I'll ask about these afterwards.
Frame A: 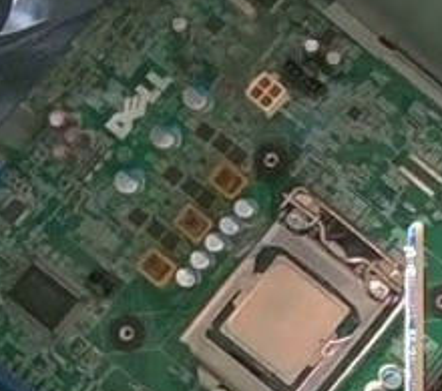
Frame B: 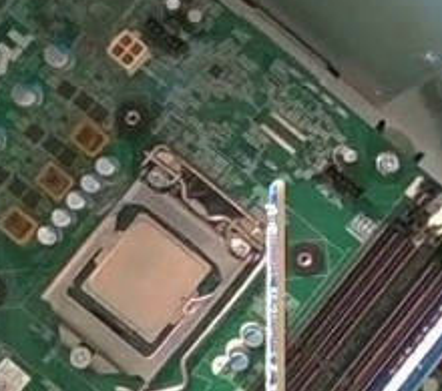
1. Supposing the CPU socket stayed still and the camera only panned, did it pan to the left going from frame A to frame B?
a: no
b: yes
a
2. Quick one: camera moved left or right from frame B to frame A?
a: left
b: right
a
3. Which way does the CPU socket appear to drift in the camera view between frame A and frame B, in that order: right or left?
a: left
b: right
a
